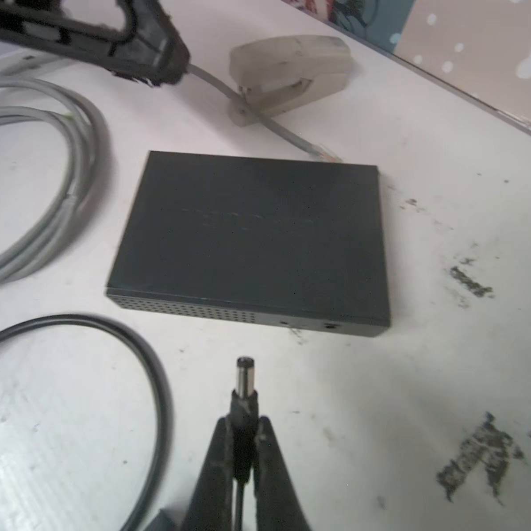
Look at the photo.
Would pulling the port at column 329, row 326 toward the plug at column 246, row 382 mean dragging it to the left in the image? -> yes
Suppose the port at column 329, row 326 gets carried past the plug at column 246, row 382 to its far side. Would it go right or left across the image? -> left
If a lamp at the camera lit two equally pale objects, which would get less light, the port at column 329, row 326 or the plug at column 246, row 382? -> the port
